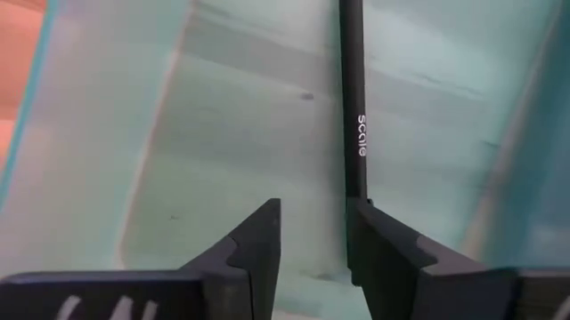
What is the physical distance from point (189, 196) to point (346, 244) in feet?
0.270

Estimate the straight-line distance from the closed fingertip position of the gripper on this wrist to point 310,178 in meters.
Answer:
0.034

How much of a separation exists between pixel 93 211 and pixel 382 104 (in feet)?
0.464

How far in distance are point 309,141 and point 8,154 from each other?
12.6 cm

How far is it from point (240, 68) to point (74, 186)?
0.288 feet

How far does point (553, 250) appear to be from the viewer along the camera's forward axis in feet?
0.521

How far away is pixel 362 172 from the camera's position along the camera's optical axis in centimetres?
13.6

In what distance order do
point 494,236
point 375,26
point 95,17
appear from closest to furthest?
point 95,17 → point 375,26 → point 494,236

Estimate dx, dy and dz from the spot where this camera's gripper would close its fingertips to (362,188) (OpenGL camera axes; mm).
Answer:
(24, 5, -28)

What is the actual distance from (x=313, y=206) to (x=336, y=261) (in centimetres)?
3.3

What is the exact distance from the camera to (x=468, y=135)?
0.499 feet

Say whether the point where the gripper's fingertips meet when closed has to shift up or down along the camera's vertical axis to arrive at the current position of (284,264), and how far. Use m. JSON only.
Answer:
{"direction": "down", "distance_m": 0.034}

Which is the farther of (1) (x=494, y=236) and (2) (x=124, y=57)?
(1) (x=494, y=236)

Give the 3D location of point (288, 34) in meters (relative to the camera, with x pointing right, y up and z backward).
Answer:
(-0.001, 0.057, -0.128)

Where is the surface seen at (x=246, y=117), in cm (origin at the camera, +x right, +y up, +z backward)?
(-2.0, 1.9, -13.1)

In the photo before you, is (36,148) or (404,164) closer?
(36,148)

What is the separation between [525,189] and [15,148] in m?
0.243

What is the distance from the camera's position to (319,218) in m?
0.145

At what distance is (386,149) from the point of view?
0.145 meters

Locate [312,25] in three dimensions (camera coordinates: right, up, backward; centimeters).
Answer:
(1.0, 6.1, -13.0)

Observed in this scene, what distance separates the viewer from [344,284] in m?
0.153

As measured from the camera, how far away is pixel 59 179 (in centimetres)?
12.1

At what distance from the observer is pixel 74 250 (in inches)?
4.95

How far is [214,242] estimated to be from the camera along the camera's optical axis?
0.450 feet

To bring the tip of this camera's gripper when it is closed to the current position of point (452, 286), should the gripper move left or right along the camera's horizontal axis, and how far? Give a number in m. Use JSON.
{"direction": "right", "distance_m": 0.017}

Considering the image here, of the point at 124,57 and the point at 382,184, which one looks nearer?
the point at 124,57

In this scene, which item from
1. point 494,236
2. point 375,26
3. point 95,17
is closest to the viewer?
point 95,17
